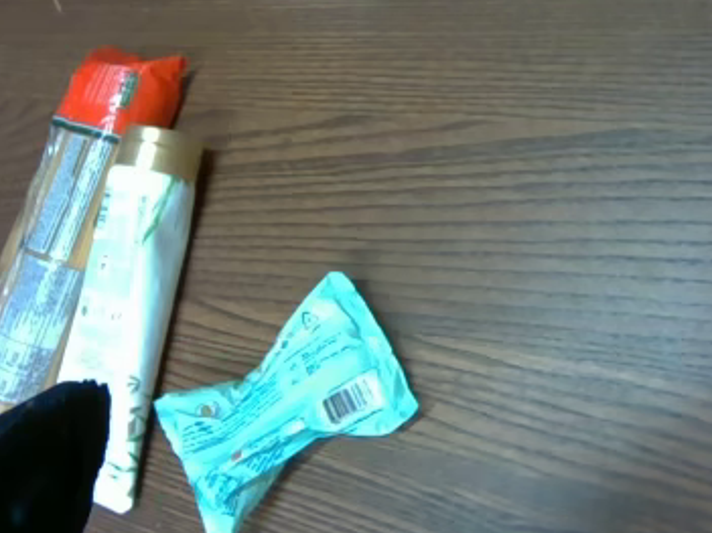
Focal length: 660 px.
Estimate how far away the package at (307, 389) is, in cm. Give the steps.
Actual span ≈ 11.5 cm
Opposite edges: (187, 472), (384, 337)
Span in pixels = √((384 - 187)² + (472 - 337)²) = 239 px
Depth = focal length · actual span / span in pixels = 660 · 11.5 / 239 = 31.8 cm
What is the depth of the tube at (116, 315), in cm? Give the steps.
Actual span ≈ 5.3 cm
Opposite edges: (78, 308), (168, 326)
Span in pixels = √((168 - 78)² + (326 - 308)²) = 92 px
Depth = focal length · actual span / span in pixels = 660 · 5.3 / 92 = 38.0 cm
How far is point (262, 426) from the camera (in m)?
0.32
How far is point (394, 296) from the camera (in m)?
0.35
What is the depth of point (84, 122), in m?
0.41
